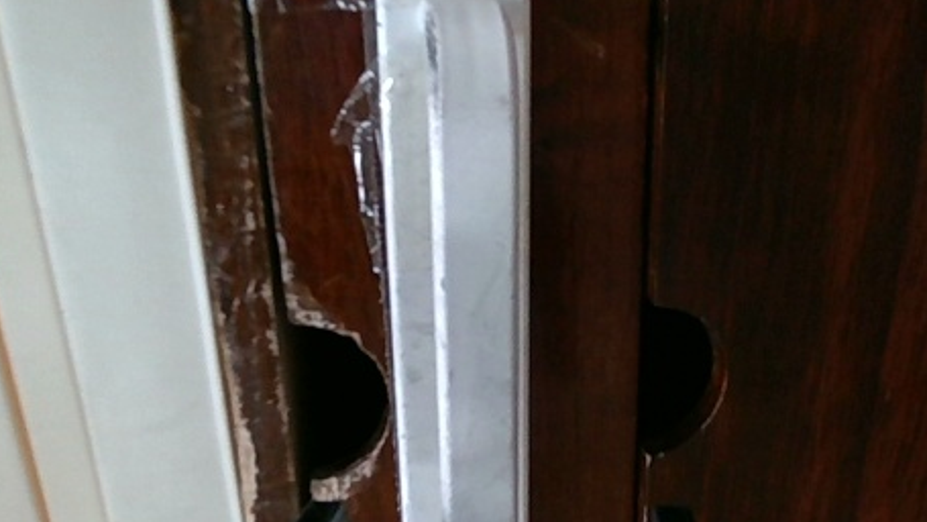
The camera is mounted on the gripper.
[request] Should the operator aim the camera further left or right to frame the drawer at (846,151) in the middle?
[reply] right
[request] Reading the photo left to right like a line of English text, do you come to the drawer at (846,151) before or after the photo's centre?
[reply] after
